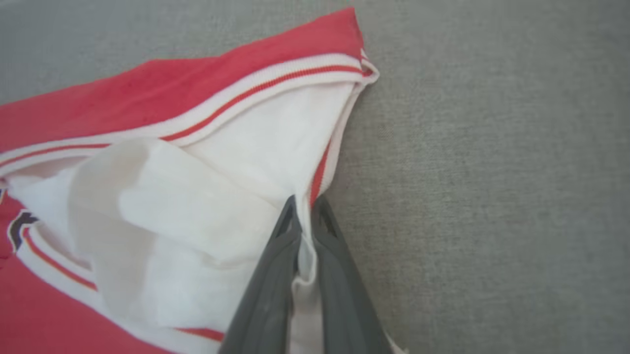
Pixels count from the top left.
Prompt: At what distance from the camera does the spot at pixel [125, 135] appear, in mm? Reply in plain English.
Response: Its depth is about 135 mm.

Prompt: how far apart the garment near [206, 196] and the spot at pixel [391, 225]
Give it in mm. Reply in plain English.
Response: Roughly 88 mm in a straight line.

Prompt: How far away from the viewer does the garment near [206, 196] sit, in mm? Reply in plain English.
Response: Approximately 118 mm.

Prompt: Which is at a greater distance from the camera, the spot at pixel [391, 225] or the spot at pixel [106, 22]? Reply in plain English.
Response: I'd go with the spot at pixel [106, 22].

